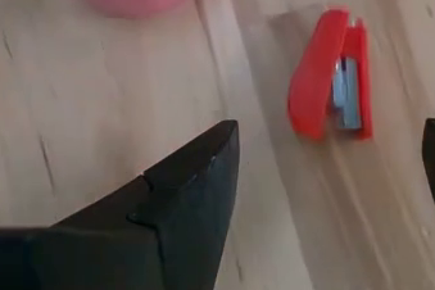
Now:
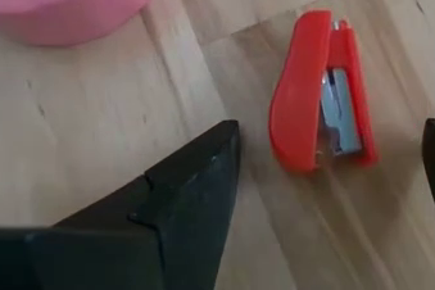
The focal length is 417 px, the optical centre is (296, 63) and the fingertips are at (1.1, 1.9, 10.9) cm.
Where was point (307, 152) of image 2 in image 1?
[316, 124]
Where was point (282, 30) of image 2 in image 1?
[309, 19]
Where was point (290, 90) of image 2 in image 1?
[307, 73]
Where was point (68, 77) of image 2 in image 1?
[133, 44]
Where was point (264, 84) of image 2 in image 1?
[289, 64]
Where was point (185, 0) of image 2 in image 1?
out of view
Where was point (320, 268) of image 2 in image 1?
[315, 219]
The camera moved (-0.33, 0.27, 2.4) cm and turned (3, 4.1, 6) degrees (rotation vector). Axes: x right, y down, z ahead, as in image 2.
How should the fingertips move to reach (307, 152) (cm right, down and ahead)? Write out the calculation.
In image 1: (316, 124)
Lens distortion: small
With the camera's turn undone = (316, 124) rotated by (-3, -4.1, -6) degrees = (294, 145)
Disparity in x = 294 - 307 = -13 px
Pixels from centre = 294 - 296 = -2 px
Depth = (focal length * move right - pixels from centre * move ahead) / disparity = (417 * (-0.33) - (-2) * 2.4) / (-13) = (-137.61 - (-4.8)) / (-13) = -132.81 / (-13) = 10.2 cm
Right of the camera = (x - centre x) * depth / focal length = (307 - 296) * 10.2 / 417 = 0.3 cm
Down from the camera = (y - centre y) * depth / focal length = (152 - 63) * 10.2 / 417 = 2.2 cm
Offset = (right, down, depth) - fingertips = (0.3, 2.2, 10.2) - (1.1, 1.9, 10.9) = (-0.8, 0.3, -0.7) cm
Would the fingertips close on that exact spot? yes
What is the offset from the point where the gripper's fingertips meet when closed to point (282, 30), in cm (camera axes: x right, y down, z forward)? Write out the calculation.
In image 1: (309, 19)
Lens distortion: small, but there's too little parallax to triangulate reliably
Estimated depth ≈ 12.5 cm
Right of the camera = (x - centre x) * depth / focal length = (282 - 296) * 12.5 / 417 = -0.4 cm
Down from the camera = (y - centre y) * depth / focal length = (30 - 63) * 12.5 / 417 = -1.0 cm
Offset = (right, down, depth) - fingertips = (-0.4, -1.0, 12.5) - (1.1, 1.9, 10.9) = (-1.5, -2.9, 1.6) cm
Would the fingertips close on that exact spot? no
